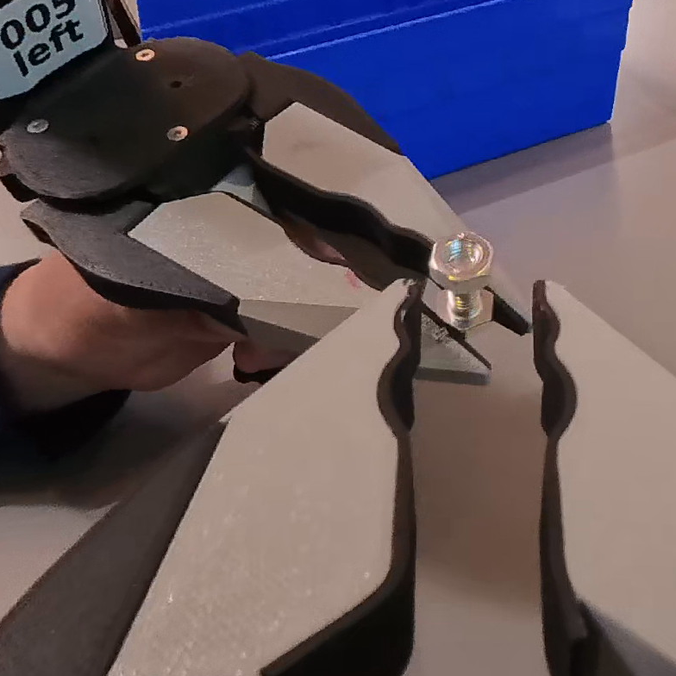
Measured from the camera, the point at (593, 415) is 4 inches away.
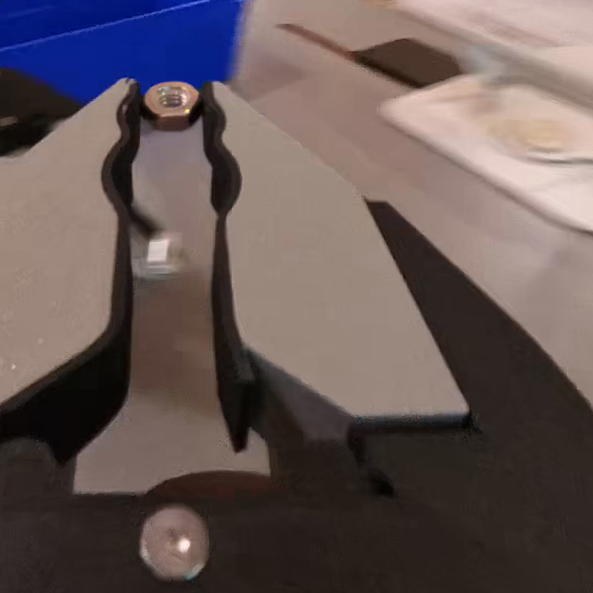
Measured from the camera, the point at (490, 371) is 3 inches away.
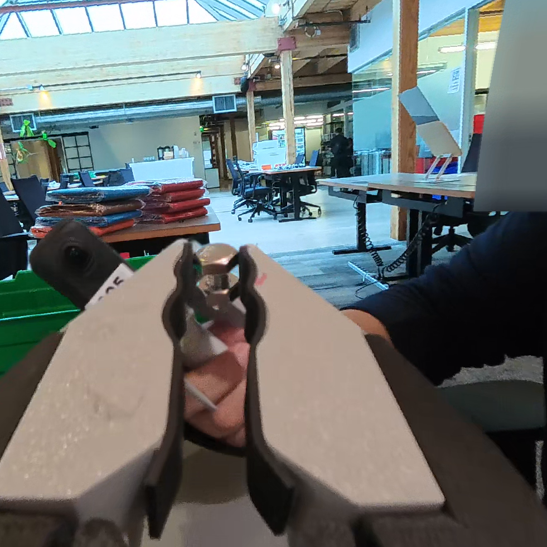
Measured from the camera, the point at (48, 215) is 69 inches away.
